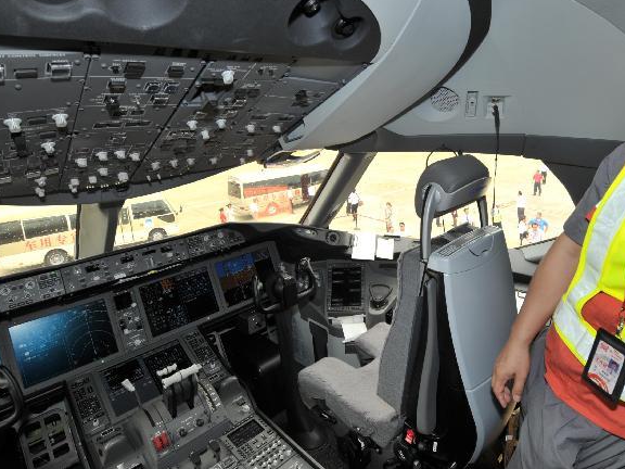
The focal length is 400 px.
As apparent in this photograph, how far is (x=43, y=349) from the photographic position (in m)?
2.68

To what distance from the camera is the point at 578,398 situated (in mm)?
1117

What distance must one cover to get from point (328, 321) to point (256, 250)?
32.6 inches

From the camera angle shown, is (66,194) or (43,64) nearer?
(43,64)

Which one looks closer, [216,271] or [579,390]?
[579,390]

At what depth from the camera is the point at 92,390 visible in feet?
9.02

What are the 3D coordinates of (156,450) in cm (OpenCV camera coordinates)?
(-82, 117, 246)

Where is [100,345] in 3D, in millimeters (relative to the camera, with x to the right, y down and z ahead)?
(-1297, 683, 2834)

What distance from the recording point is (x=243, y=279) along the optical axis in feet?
10.9

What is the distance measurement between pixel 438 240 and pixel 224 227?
6.77ft

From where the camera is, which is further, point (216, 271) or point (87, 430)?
point (216, 271)

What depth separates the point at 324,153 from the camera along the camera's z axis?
374cm

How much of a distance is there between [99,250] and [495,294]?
10.7 feet

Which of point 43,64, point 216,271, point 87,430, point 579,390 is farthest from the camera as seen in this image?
point 216,271

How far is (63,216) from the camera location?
136 inches

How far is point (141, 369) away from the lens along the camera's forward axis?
2.88m

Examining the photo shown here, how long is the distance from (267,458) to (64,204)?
201cm

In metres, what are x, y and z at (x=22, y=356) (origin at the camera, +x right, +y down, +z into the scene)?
(-1.60, 0.67, 2.62)

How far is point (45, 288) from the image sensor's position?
2600 millimetres

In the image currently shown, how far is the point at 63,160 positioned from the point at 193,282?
1245 millimetres

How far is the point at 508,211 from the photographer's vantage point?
2715 mm

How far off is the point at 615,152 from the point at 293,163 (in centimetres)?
245

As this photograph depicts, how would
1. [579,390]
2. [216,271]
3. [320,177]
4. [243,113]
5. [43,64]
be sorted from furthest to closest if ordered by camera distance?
[320,177], [216,271], [243,113], [43,64], [579,390]
